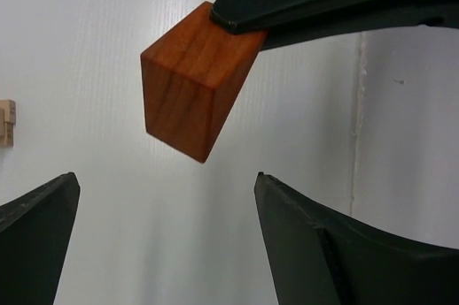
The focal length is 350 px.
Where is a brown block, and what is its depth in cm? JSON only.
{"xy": [196, 69], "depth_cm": 11.0}
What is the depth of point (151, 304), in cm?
36.2
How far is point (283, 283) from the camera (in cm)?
11.7
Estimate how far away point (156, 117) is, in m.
0.132
